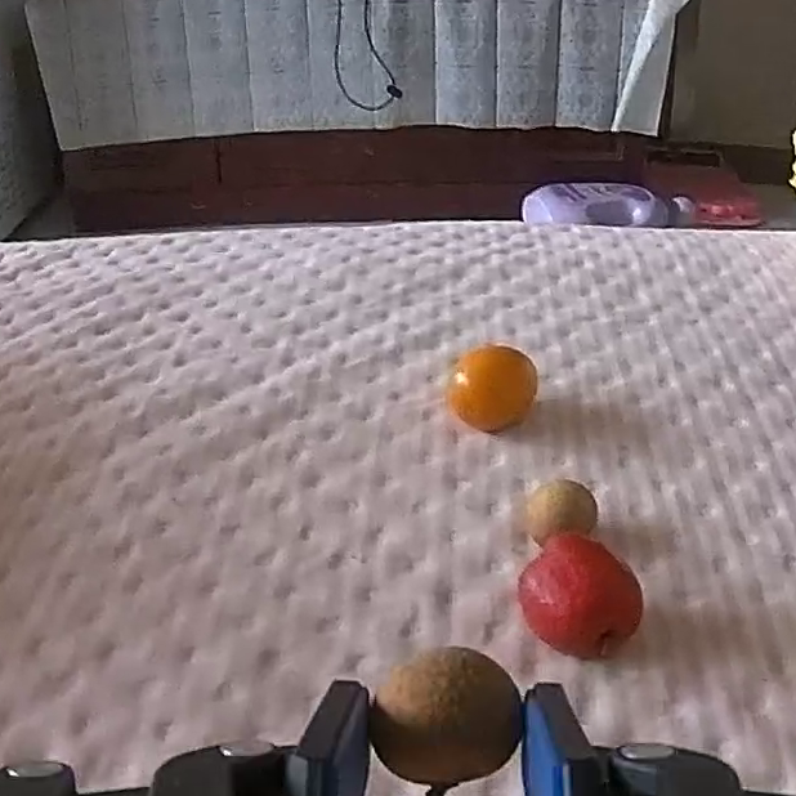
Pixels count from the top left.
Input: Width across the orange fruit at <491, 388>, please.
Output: Roughly 0.034 m
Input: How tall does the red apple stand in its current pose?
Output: Roughly 0.027 m
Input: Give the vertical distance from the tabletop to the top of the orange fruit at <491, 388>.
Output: Roughly 0.025 m
